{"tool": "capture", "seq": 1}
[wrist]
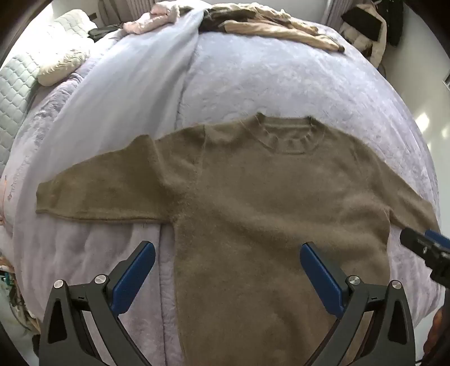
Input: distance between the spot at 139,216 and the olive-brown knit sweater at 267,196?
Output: About 8.0 inches
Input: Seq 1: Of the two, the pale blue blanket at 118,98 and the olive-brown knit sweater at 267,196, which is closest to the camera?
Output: The olive-brown knit sweater
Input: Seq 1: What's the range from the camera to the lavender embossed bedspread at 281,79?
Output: About 14.6 inches
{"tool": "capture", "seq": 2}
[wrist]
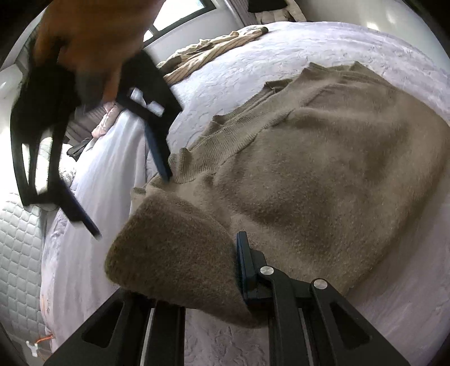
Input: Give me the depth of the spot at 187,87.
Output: About 22.2 inches
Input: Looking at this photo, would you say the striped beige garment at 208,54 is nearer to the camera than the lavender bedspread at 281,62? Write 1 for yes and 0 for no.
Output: 0
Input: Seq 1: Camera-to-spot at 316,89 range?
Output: About 14.1 inches
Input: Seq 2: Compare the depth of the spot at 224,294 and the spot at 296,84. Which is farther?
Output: The spot at 296,84
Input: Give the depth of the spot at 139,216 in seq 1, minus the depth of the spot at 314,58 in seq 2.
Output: -1.9 inches
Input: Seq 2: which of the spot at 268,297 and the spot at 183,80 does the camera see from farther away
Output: The spot at 183,80
